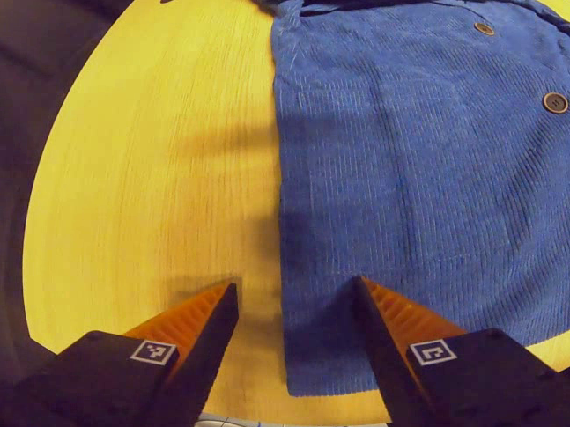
What distance is the surface at 270,290 from the camera at? No need to be exact.

~16cm.

Which is farther away in this picture, the surface at 117,61 or the surface at 335,2?

The surface at 117,61.

does the camera sit more than 33cm from the wooden desk at 154,167

Nope.

I want to know how far the surface at 357,187 is from the camera. No need to be exact.

~16cm.

Estimate, in the real 3D scene, the distance from the surface at 335,2 to the surface at 117,61. No need to be exact.

~29cm.

how far away is the surface at 533,192 from the camera in this shot
No need to be exact.

~12cm.

What distance separates the surface at 208,232 from the camera? No need to be exact.

~17cm.

how far away is the surface at 433,12 from the camera in this shot
No need to be exact.

~17cm.

